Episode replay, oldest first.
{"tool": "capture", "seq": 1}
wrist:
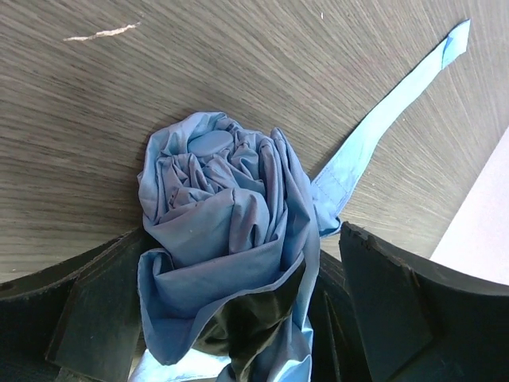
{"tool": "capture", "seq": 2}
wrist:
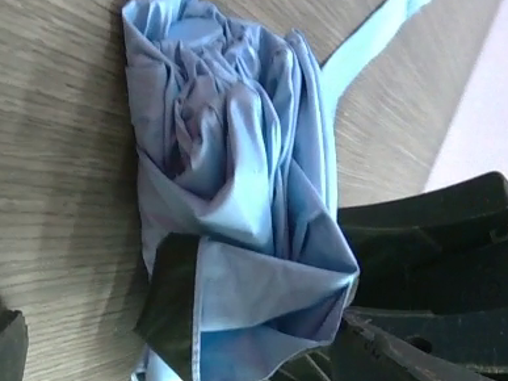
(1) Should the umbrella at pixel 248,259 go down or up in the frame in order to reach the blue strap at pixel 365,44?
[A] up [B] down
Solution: [A] up
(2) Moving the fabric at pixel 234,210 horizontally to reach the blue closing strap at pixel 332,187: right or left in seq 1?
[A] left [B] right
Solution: [B] right
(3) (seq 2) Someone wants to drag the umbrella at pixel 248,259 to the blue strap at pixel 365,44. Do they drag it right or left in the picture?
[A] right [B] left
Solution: [A] right
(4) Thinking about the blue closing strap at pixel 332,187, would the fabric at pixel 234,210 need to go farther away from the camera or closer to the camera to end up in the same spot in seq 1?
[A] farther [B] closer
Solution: [A] farther
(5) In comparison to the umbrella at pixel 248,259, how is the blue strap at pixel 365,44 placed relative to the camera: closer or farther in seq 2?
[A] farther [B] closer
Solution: [A] farther
